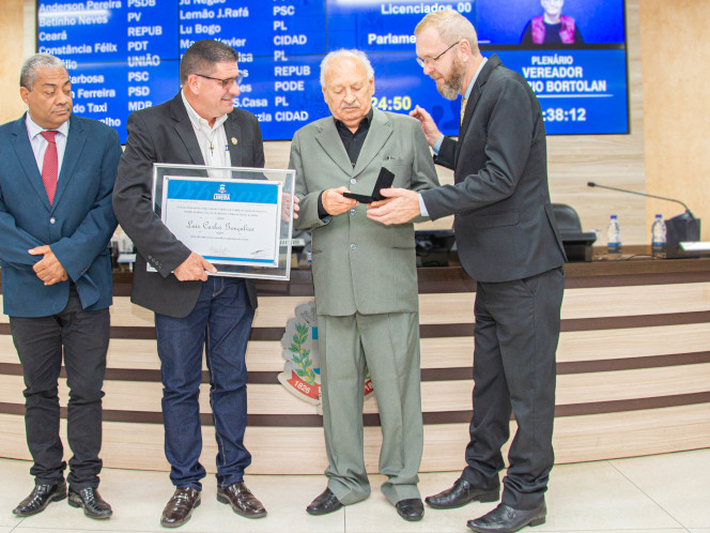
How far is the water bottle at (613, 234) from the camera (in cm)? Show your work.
Endpoints: (613, 214), (614, 253)
True size ~ 26.6 cm
Apparent size = sqrt((614 - 613)**2 + (253 - 214)**2) = 39 px
Focal length ~ 650 px
Distance from the camera = focal length * true size / apparent size = 650 * 26.6 / 39 = 443.3 cm
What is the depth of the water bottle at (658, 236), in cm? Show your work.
Endpoints: (658, 213), (658, 258)
True size ~ 29.1 cm
Apparent size = 258 - 213 = 45 px
Distance from the camera = focal length * true size / apparent size = 650 * 29.1 / 45 = 420.3 cm
